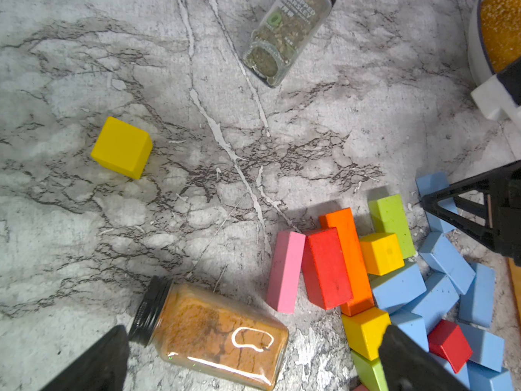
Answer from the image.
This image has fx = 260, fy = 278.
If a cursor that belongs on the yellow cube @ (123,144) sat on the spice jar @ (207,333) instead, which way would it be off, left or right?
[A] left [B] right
[B]

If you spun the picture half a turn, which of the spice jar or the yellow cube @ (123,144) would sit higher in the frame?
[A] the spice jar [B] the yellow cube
[A]

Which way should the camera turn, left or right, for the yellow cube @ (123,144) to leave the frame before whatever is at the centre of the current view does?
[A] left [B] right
[B]

